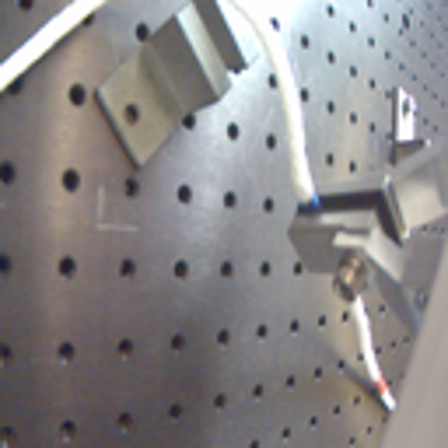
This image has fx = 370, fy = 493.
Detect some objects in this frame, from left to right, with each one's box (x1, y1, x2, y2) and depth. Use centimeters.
white cable: [0, 0, 105, 94]; 11.7 cm
metal bracket: [98, 0, 248, 168]; 13.6 cm
metal bracket: [392, 88, 430, 164]; 27.5 cm

